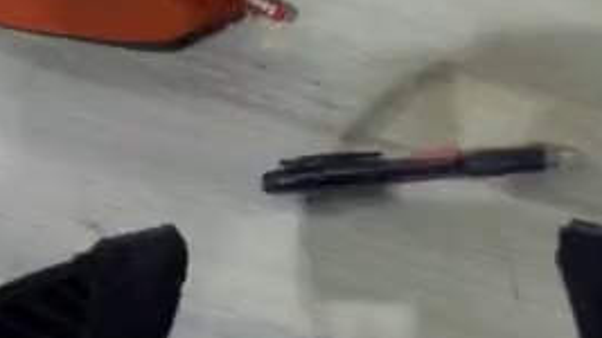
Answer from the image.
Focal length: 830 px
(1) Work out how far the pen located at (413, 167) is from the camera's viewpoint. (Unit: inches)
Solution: The camera is 14.4 inches from the pen located at (413, 167).
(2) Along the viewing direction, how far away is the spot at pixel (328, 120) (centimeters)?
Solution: Its depth is about 37.8 centimeters.
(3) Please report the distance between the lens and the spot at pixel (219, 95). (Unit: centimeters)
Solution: Roughly 38.6 centimeters from the viewpoint.
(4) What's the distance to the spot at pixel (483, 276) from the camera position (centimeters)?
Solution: Roughly 37.3 centimeters.
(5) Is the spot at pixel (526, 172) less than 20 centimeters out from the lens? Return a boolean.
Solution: False
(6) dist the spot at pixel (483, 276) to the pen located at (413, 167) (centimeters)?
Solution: Close to 6.0 centimeters.
